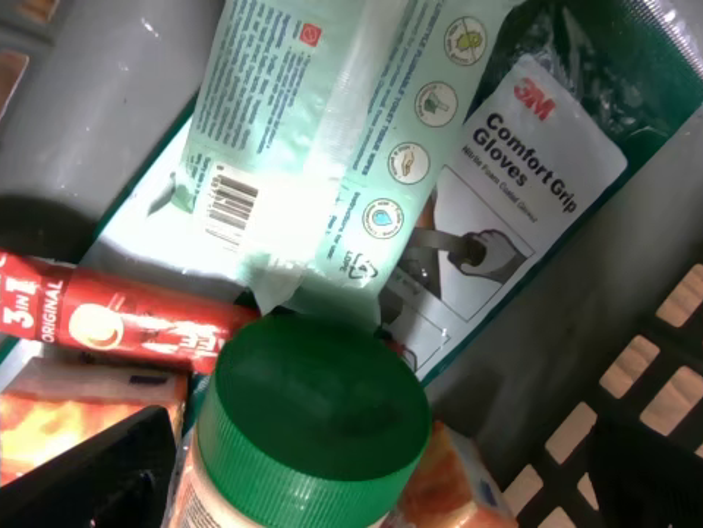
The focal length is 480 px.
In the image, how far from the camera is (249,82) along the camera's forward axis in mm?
141

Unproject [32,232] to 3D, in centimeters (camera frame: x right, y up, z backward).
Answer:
(-11.0, 1.1, -17.0)

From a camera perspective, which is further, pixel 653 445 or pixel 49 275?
pixel 49 275

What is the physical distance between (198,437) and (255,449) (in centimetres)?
2.6

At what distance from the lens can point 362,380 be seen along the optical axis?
0.145 meters

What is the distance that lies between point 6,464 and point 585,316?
221 mm

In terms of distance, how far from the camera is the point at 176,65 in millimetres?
158

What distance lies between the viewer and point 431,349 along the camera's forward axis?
7.71 inches

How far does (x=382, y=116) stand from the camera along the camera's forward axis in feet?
0.474

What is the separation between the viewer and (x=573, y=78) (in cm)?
16.6

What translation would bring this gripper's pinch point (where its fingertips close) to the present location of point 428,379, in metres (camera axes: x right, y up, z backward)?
(0.029, -0.015, -0.105)

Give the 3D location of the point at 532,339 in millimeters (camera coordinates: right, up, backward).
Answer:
(79, -33, -204)

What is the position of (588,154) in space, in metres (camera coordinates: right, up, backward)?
(0.090, 0.041, -0.175)

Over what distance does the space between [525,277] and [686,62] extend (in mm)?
98

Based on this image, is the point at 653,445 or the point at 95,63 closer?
the point at 653,445

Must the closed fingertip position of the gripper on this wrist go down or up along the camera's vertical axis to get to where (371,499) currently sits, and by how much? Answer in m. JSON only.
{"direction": "down", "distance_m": 0.025}

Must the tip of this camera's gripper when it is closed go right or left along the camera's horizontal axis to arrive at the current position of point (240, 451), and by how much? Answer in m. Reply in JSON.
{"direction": "left", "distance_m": 0.031}

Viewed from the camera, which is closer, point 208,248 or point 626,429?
point 626,429

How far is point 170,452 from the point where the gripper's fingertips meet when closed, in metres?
0.043

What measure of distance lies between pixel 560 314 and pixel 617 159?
0.068m

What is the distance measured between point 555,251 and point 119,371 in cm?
17.1

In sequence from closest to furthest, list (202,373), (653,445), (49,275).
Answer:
1. (653,445)
2. (49,275)
3. (202,373)

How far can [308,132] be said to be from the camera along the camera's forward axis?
0.474 ft

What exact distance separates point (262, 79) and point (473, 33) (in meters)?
0.064

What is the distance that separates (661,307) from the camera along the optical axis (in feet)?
0.611

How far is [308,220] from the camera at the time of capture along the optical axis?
6.04 inches

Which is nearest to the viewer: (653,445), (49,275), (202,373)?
(653,445)
